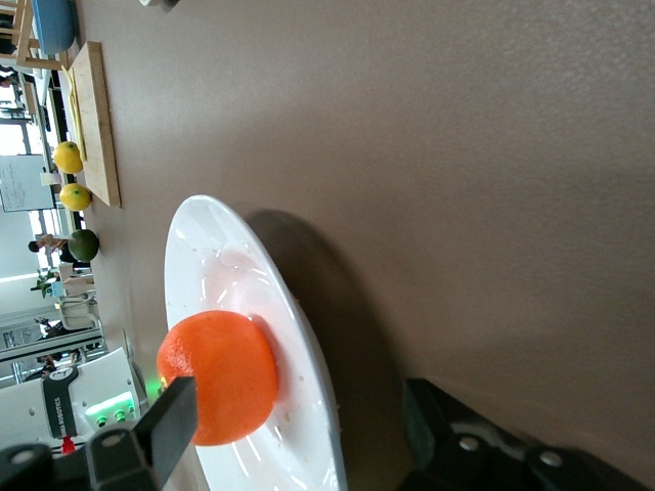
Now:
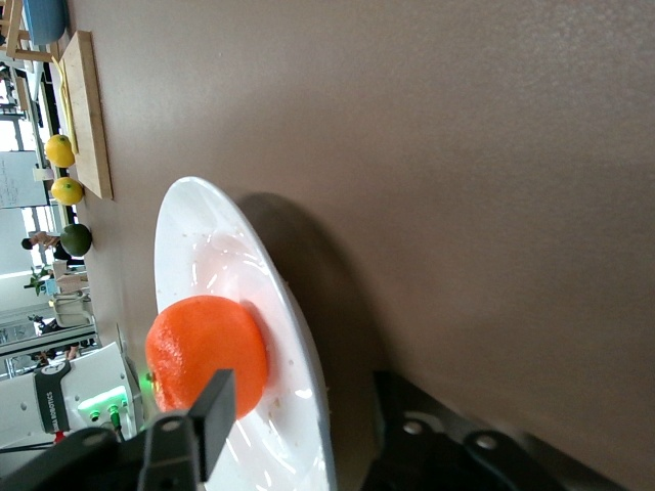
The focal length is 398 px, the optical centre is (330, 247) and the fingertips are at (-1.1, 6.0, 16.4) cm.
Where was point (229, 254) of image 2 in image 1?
[240, 270]
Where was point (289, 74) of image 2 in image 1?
[300, 95]
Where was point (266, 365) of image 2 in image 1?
[276, 381]
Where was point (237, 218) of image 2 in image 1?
[247, 235]
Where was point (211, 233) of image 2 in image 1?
[220, 248]
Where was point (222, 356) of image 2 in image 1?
[233, 373]
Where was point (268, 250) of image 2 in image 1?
[279, 268]
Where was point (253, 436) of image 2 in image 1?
[263, 450]
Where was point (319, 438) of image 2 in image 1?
[331, 456]
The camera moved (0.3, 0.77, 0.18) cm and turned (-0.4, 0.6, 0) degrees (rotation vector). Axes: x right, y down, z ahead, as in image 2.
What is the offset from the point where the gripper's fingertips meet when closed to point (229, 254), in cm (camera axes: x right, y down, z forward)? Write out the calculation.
In image 1: (240, 270)
Lens distortion: small
Corrected for the turn = (240, 270) rotated by (0.4, -0.6, 0) degrees = (236, 267)
Parallax in y = 267 − 254 = 13 px
Pixels from centre = 267 − 247 = 20 px
Depth = (focal length × move down − pixels from centre × move ahead) / parallax = (398 × 0.77 − 20 × 0.18) / 13 = (306.46 − 3.6) / 13 = 302.86 / 13 = 23.3 cm
Right of the camera = (x − centre x) × depth / focal length = (229 − 330) × 23.3 / 398 = -5.9 cm
Down from the camera = (y − centre y) × depth / focal length = (254 − 247) × 23.3 / 398 = 0.4 cm
Offset = (right, down, depth) − fingertips = (-5.9, 0.4, 23.3) − (-1.1, 6.0, 16.4) = (-4.8, -5.6, 6.9) cm
Between the fingers? no
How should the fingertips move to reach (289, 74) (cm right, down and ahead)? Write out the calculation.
In image 1: (300, 95)
Lens distortion: small
Corrected for the turn = (300, 95) rotated by (0.4, -0.6, 0) degrees = (296, 92)
Parallax in y = 92 − 74 = 18 px
Pixels from centre = 92 − 247 = -155 px
Depth = (focal length × move down − pixels from centre × move ahead) / parallax = (398 × 0.77 − (-155) × 0.18) / 18 = (306.46 − (-27.9)) / 18 = 334.36 / 18 = 18.6 cm
Right of the camera = (x − centre x) × depth / focal length = (289 − 330) × 18.6 / 398 = -1.9 cm
Down from the camera = (y − centre y) × depth / focal length = (74 − 247) × 18.6 / 398 = -8.1 cm
Offset = (right, down, depth) − fingertips = (-1.9, -8.1, 18.6) − (-1.1, 6.0, 16.4) = (-0.8, -14.1, 2.2) cm
Between the fingers? no
